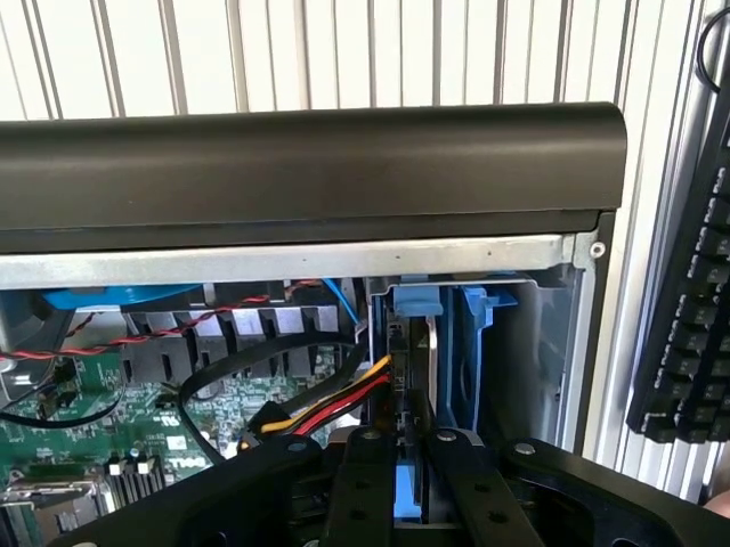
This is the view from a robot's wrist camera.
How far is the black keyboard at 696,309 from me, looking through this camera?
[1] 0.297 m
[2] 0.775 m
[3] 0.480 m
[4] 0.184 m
1
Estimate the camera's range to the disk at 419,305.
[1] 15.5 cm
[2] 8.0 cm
1
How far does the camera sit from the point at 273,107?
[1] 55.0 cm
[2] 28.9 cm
2
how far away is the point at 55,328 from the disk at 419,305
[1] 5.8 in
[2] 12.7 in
1
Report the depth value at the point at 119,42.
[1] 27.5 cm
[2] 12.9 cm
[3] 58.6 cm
1
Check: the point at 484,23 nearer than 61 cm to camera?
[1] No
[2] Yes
2
